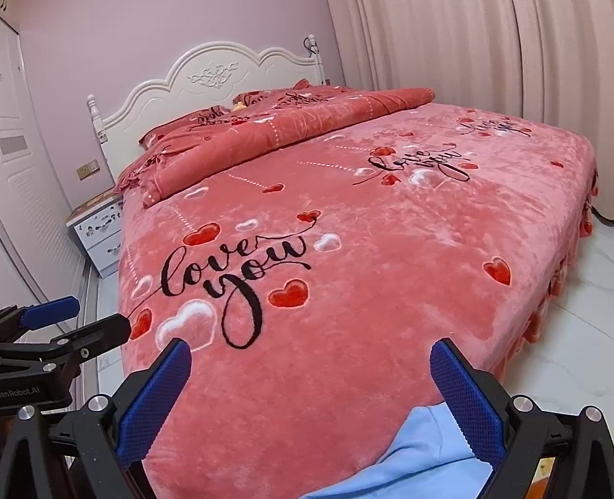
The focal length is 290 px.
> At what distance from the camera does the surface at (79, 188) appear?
161.6cm
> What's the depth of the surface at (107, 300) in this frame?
138.7cm
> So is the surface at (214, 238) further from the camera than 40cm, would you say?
yes
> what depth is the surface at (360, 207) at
55.8cm
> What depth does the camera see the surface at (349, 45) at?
205.7cm
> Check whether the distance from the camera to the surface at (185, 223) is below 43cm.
no
